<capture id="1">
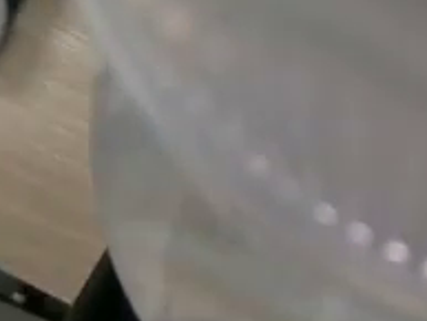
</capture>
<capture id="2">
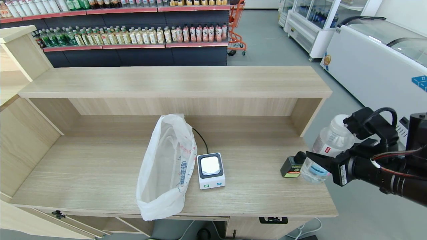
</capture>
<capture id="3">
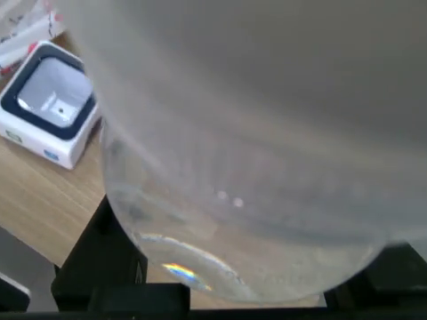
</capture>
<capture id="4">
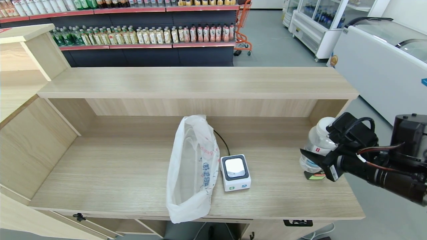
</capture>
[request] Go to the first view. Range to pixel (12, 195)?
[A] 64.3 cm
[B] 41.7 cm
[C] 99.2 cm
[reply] [B]
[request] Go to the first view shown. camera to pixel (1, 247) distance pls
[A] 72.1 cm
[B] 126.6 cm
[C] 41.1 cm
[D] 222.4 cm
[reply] [C]
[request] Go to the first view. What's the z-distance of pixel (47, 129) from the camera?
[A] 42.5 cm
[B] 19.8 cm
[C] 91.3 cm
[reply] [A]
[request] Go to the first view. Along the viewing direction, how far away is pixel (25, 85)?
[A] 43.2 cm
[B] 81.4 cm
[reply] [A]
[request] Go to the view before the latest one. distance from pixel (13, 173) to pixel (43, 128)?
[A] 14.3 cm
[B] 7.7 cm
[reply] [B]
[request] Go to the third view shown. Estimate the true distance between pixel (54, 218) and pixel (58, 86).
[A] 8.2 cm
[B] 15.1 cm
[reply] [B]
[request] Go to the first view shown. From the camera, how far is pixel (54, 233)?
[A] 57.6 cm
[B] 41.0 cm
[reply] [B]
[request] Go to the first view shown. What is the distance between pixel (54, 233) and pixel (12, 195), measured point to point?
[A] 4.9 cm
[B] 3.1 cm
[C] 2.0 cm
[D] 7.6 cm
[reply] [B]
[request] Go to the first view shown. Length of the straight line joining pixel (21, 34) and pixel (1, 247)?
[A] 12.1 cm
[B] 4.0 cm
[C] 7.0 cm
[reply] [A]
